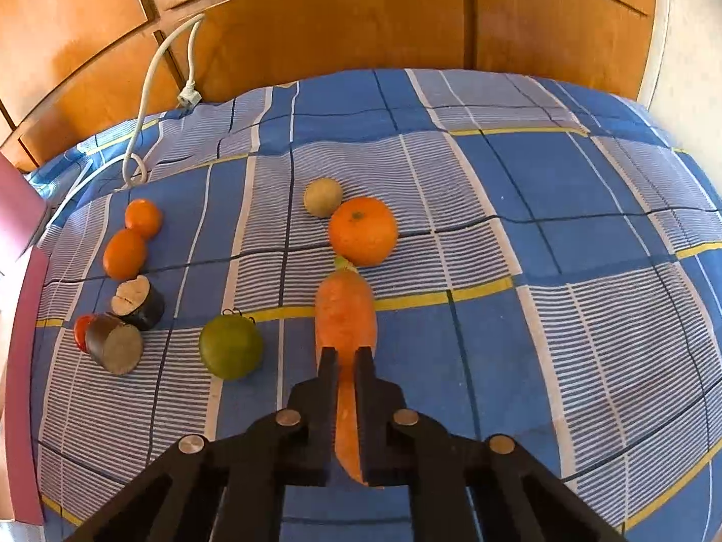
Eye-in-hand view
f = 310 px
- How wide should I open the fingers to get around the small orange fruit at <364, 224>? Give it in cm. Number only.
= 3.8
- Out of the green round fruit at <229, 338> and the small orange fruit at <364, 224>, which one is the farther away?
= small orange fruit
